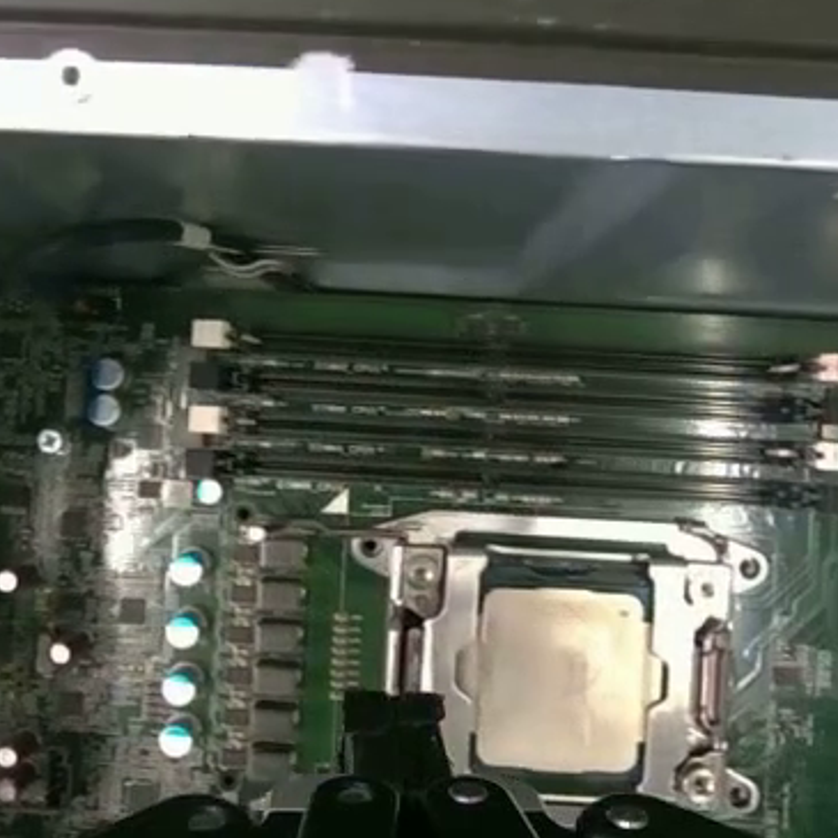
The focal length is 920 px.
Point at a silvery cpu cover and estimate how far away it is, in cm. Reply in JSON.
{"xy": [432, 623], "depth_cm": 21.9}
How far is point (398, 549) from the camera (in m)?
0.224
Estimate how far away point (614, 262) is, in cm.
18.7
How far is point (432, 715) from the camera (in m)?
0.145
